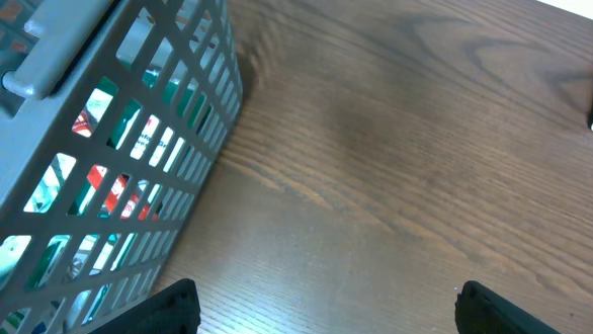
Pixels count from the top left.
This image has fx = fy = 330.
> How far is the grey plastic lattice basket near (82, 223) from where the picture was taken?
6.4 inches
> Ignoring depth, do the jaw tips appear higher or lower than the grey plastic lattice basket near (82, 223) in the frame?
lower
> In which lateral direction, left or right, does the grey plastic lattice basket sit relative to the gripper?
left
